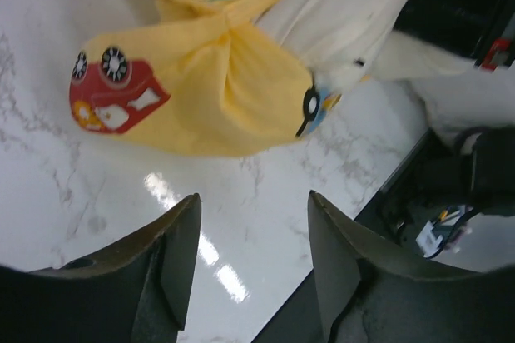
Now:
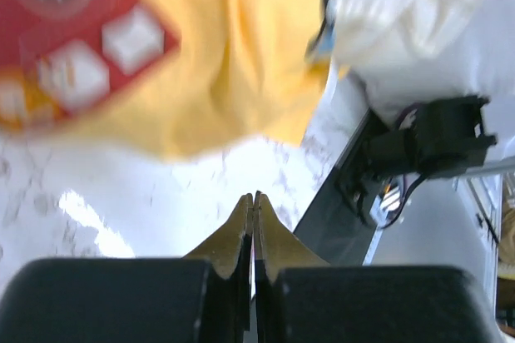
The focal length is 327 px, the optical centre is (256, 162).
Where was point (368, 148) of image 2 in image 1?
[421, 173]
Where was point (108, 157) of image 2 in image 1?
[149, 185]
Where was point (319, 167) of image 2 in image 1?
[360, 192]
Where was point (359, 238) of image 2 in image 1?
hidden
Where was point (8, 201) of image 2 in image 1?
[70, 222]
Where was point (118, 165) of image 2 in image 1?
[158, 192]
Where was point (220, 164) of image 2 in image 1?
[253, 190]
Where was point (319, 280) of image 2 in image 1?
on the gripper
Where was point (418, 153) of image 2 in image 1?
[473, 186]
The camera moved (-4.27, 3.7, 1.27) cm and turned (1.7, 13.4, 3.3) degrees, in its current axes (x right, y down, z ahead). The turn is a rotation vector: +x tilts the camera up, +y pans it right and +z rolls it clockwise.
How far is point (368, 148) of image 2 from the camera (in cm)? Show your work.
In image 1: (421, 173)
Lens distortion: small
Without the rotation = (421, 173) rotated by (-1.7, -13.4, -3.3) degrees = (334, 175)
Parallax in x = 334 - 368 = -34 px
Pixels from centre = 334 - 256 = 78 px
Depth = (focal length · move right - pixels from centre · move ahead) / parallax = (327 · (-4.27) - 78 · 1.27) / (-34) = (-1396.29 - 99.06) / (-34) = -1495.35 / (-34) = 44.0 cm
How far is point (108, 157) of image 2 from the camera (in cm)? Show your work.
In image 1: (149, 185)
Lens distortion: small
Without the rotation = (149, 185) rotated by (-1.7, -13.4, -3.3) degrees = (57, 207)
Parallax in x = 57 - 108 = -51 px
Pixels from centre = 57 - 256 = -199 px
Depth = (focal length · move right - pixels from centre · move ahead) / parallax = (327 · (-4.27) - (-199) · 1.27) / (-51) = (-1396.29 - (-252.73)) / (-51) = -1143.56 / (-51) = 22.4 cm
